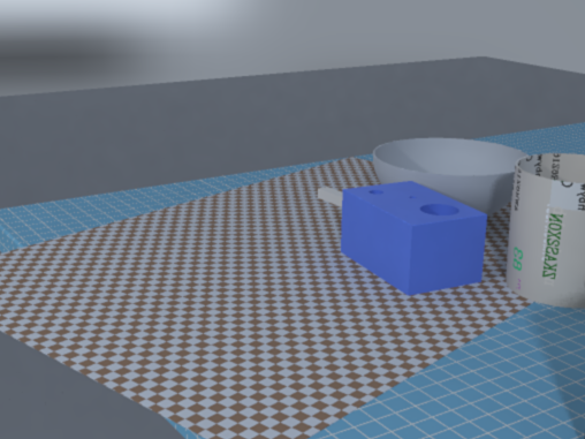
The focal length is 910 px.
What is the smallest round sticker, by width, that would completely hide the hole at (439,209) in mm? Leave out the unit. 32
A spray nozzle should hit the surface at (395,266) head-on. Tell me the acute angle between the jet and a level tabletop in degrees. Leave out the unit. 0
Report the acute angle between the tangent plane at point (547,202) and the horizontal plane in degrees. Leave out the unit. 90
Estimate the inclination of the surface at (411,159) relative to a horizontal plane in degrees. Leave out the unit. 67
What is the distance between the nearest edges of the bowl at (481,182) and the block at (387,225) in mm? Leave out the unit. 10
